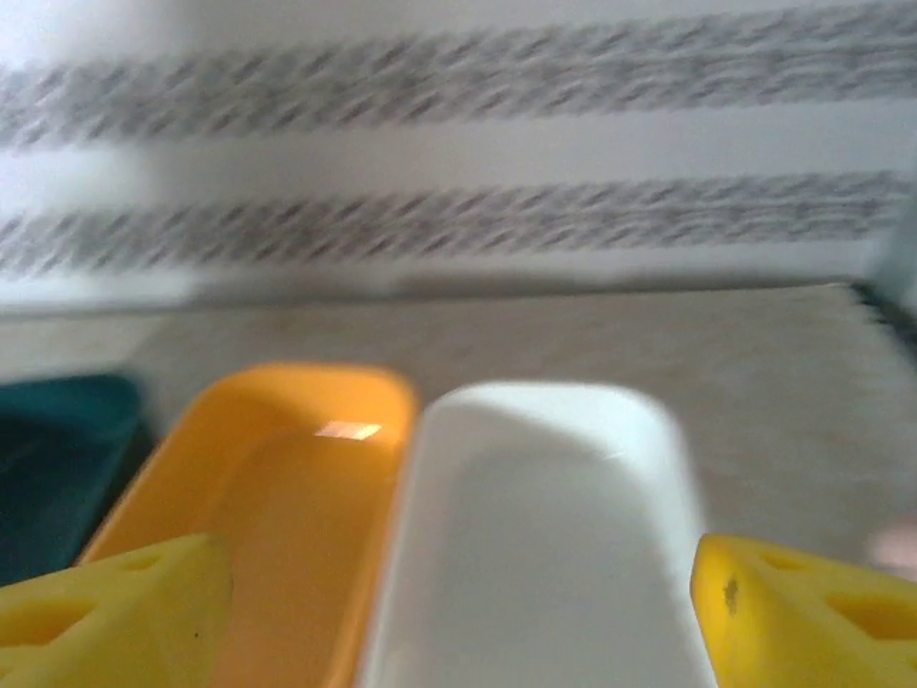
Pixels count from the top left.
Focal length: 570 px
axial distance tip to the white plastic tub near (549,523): 21.5 centimeters.
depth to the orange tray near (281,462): 42.6 centimeters.
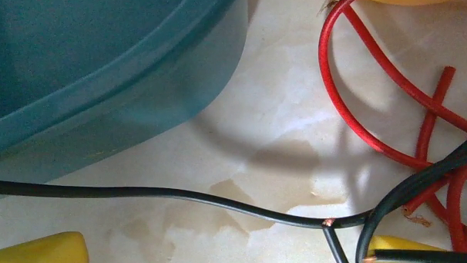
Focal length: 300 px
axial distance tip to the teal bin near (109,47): 5.8 centimeters.
